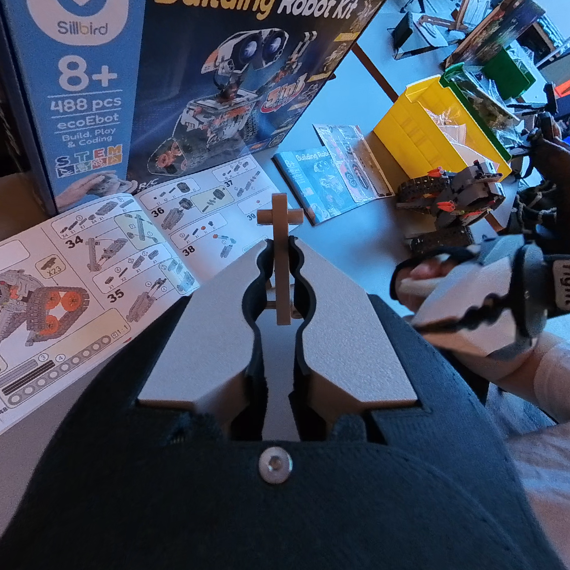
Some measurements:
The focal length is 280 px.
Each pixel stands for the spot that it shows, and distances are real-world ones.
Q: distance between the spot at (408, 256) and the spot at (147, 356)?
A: Around 51.5 cm.
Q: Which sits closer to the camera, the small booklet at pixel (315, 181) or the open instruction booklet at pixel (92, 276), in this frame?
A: I'd say the open instruction booklet.
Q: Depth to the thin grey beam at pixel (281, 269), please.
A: The camera is 14.9 cm from the thin grey beam at pixel (281, 269).
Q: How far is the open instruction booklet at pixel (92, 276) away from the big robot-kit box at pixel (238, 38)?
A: Best guess: 22.1 cm.
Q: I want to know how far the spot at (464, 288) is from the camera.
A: Depth: 17.2 cm.
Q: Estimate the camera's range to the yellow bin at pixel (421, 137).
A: It's roughly 53.8 cm from the lens.
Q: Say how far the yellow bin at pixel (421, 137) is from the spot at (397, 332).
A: Roughly 59.6 cm in a straight line.
